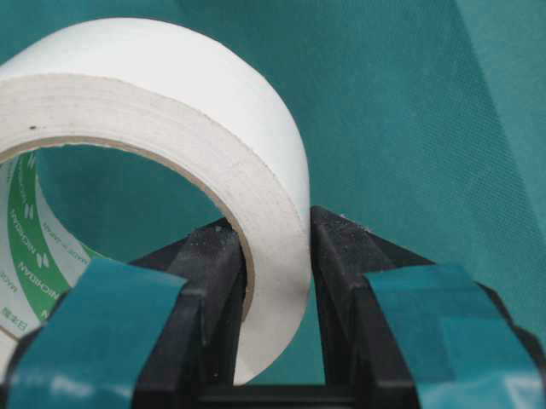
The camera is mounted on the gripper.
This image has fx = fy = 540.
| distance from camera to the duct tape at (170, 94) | 109 mm |
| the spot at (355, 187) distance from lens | 234 mm |
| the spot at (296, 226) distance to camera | 126 mm |
